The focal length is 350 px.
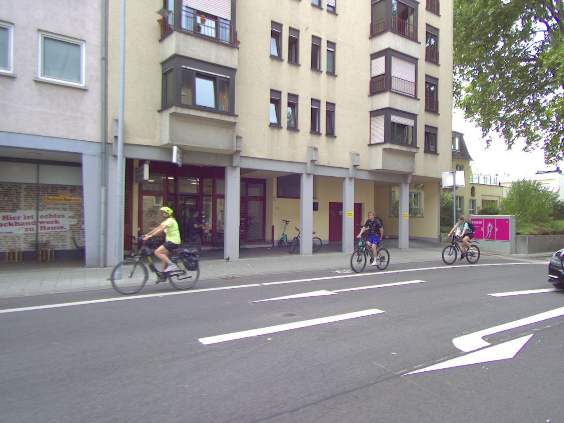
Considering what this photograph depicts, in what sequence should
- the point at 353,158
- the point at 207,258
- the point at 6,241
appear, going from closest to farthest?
the point at 207,258 → the point at 6,241 → the point at 353,158

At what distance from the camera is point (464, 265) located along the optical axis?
11.1 m

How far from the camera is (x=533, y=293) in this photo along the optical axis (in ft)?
21.6

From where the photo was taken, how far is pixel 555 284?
7.59 metres

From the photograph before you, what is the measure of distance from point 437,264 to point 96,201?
1108cm

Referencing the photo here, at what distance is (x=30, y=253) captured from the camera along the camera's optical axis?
40.6 feet

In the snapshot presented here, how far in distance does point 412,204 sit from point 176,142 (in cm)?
2097

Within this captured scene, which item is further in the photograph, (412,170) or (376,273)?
(412,170)

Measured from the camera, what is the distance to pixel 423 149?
18678 millimetres

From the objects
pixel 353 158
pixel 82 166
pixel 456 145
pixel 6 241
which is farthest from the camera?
pixel 456 145

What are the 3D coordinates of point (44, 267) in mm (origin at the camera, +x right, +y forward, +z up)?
(-6674, 10107, -1517)

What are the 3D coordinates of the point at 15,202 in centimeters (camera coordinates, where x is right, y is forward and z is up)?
(-921, 1246, 29)

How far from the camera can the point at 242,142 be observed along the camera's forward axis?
13318mm

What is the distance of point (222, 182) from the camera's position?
1307cm

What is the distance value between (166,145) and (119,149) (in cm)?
272

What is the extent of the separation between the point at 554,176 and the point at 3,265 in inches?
2396

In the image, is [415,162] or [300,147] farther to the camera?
[415,162]

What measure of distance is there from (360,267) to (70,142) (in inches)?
371

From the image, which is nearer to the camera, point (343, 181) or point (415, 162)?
point (343, 181)

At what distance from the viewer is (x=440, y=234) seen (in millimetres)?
20891

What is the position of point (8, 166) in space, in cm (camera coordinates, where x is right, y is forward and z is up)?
(-936, 1239, 149)

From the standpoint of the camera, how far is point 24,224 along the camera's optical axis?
41.4 ft

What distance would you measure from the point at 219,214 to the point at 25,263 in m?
7.37
